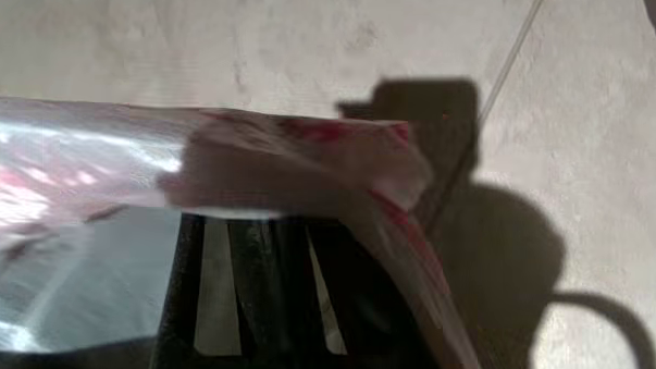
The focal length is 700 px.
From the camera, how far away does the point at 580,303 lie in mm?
358

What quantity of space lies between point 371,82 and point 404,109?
2.2cm

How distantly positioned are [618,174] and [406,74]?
110 mm

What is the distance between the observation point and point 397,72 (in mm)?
374

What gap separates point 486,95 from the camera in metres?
0.369

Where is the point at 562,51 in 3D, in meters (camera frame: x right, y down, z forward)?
(0.112, -0.065, 0.366)

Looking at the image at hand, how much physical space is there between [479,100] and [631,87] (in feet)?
0.225

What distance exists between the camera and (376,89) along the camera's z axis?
1.230 feet

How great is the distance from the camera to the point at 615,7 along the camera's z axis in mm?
366

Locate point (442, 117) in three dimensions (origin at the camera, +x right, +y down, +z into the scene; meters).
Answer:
(0.055, -0.034, 0.371)

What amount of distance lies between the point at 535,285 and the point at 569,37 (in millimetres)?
122

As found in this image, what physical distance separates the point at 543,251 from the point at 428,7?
0.135 m

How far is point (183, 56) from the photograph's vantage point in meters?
0.386

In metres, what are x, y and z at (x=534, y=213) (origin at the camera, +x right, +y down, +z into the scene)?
(0.097, 0.014, 0.363)

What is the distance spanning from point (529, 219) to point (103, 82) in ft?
0.786

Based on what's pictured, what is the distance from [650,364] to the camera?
1.160 feet

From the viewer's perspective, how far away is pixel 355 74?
0.376 metres

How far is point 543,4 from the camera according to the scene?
0.369 metres
